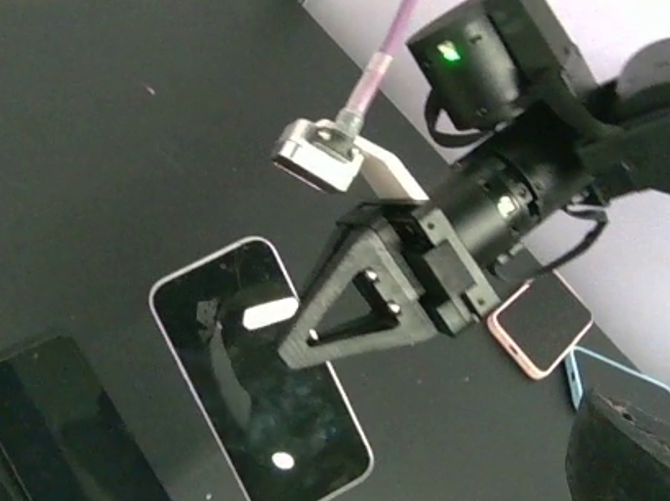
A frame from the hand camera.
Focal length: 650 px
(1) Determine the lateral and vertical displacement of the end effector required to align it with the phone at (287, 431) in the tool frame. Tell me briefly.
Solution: Go 0.4 cm right and 18.3 cm down.
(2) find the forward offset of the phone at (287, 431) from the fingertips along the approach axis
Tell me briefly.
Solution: It's 18.4 cm.
